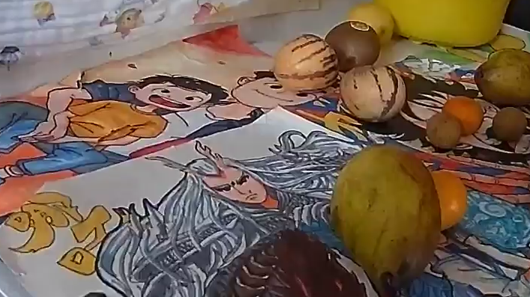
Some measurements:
Left/right direction to push the yellow bowl at 443,2 to the kiwi: left.
The green-yellow mango is the target; the vertical direction the yellow bowl at 443,2 needs to travel in the image is down.
Pushing the yellow bowl at 443,2 to the green-yellow mango moves it, in depth from the camera, closer
Against the kiwi, in depth from the camera, the green-yellow mango is closer.
Toward the green-yellow mango, the kiwi must move in the image in this vertical direction: down.
